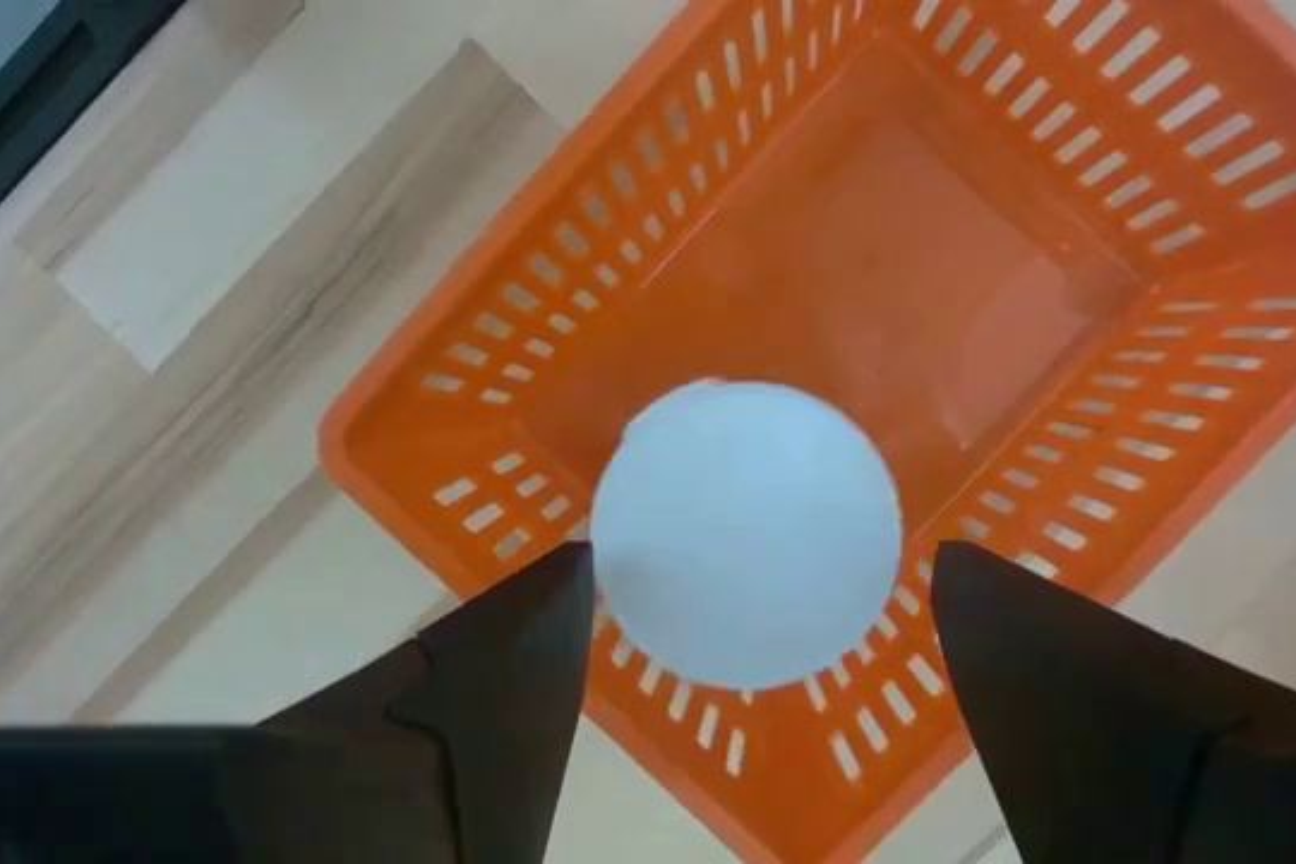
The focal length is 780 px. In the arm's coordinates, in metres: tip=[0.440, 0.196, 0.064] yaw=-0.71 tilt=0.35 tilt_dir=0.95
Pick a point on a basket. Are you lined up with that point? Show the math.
Basket: pixel (1042, 224)
Where the gripper would land: (763, 567)
Offset right in the picture ≈ 0.066 m
Offset up in the picture ≈ 0.066 m
Picture right, in the arm's axes = (cos(yaw), sin(yaw)) = (cos(-0.71), sin(-0.71)) = (0.758, -0.652)
Picture up, in the arm's axes = (-sin(yaw), cos(yaw)) = (0.652, 0.758)
Move = offset right × picture right + offset up × picture up = 0.066 × (0.758, -0.652) + 0.066 × (0.652, 0.758) = (0.093, 0.007) m
New position = tip + move = (0.440, 0.196) + (0.093, 0.007) = (0.533, 0.203) m
Length of the move = √(0.093² + 0.007²) = 0.093 m
Lined up (within 0.02 m)? 0.093 ≥ 0.02, so no
